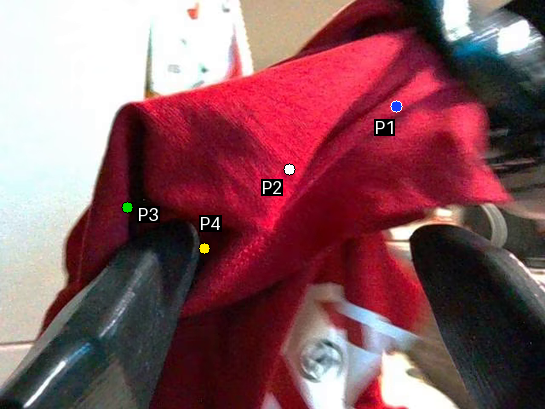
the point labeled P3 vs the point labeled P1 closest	The point labeled P3.
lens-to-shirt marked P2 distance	81 millimetres.
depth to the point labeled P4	92 millimetres.
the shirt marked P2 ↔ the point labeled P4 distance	31 millimetres.
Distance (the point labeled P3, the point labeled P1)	77 millimetres.
